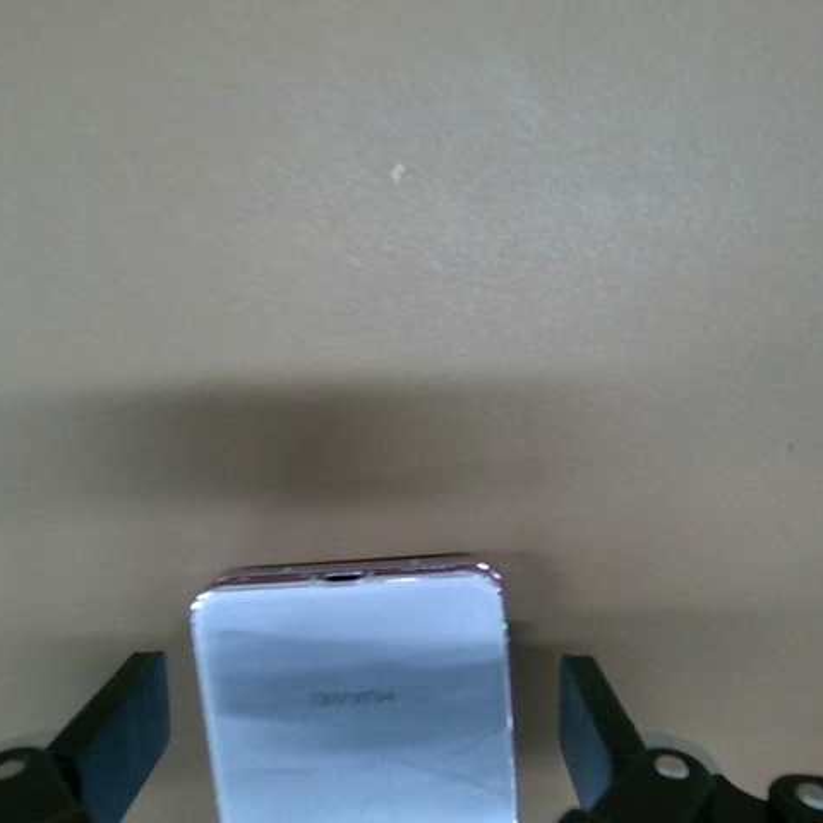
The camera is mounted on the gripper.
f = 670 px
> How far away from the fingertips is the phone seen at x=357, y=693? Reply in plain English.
Straight-line range from the fingertips to the phone seen at x=357, y=693: 0.3 inches.
